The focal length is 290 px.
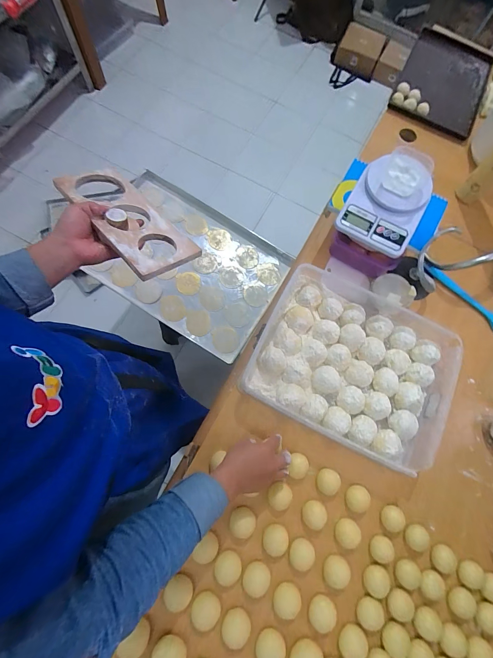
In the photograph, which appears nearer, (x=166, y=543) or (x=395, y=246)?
(x=166, y=543)

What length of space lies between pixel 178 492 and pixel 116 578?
116 millimetres

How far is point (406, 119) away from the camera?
800mm

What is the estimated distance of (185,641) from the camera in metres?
0.45

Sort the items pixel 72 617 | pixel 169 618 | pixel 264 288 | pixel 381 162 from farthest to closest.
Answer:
1. pixel 264 288
2. pixel 381 162
3. pixel 169 618
4. pixel 72 617

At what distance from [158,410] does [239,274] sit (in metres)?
0.55

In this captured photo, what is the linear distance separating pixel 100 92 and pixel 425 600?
239.8cm

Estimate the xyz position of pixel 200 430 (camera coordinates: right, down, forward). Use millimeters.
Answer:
(-90, 195, 557)

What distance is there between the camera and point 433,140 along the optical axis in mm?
799

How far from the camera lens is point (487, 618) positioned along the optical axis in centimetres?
48.3

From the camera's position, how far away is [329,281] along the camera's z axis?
0.61 meters

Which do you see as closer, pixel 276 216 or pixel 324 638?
pixel 324 638

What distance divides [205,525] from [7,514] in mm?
246

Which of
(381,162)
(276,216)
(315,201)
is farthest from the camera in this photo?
(315,201)

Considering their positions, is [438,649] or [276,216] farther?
[276,216]

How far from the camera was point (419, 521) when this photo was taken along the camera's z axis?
21.08 inches

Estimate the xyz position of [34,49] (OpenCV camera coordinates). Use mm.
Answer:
(-942, -1240, 1281)

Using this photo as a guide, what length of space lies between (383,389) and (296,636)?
1.439 feet

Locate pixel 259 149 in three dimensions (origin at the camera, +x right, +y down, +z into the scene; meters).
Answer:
(0.082, -1.164, 1.867)

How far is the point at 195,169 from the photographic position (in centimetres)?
175.4

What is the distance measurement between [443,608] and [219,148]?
87.14 inches

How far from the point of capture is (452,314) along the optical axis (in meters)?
0.66

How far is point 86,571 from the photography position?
11.36 inches
